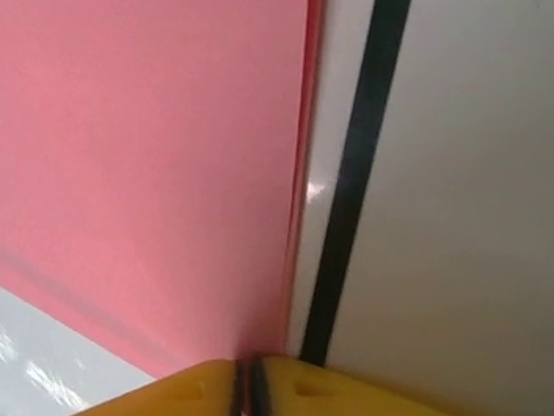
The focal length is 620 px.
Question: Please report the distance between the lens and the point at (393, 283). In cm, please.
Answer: 7.7cm

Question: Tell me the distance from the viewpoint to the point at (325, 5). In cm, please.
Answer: 6.7cm

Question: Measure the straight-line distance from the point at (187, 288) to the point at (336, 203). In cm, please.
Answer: 3.2cm

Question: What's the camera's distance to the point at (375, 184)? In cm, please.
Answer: 7.3cm

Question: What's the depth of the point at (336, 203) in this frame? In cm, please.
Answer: 7.6cm

